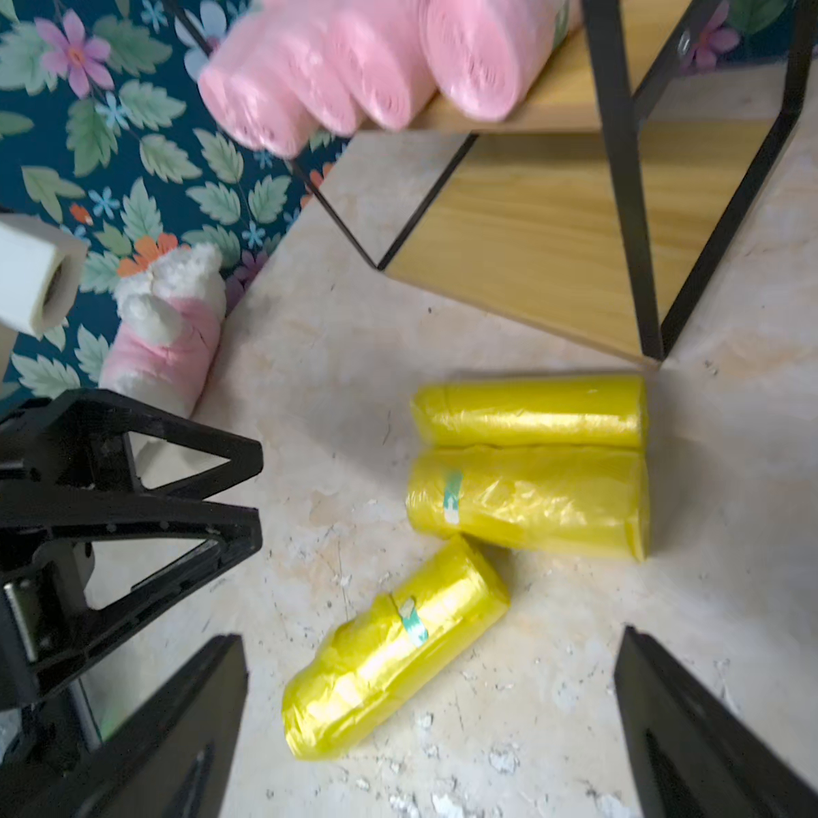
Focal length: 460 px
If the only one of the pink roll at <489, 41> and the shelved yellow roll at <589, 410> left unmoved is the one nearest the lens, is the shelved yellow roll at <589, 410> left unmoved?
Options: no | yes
no
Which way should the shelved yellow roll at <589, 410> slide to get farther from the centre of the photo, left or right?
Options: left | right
right
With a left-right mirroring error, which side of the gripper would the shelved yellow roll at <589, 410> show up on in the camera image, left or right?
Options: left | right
left
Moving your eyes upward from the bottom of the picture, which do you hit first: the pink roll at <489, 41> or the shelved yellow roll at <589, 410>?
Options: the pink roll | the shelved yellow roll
the shelved yellow roll
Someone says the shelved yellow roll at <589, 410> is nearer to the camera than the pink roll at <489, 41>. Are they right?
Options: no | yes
no
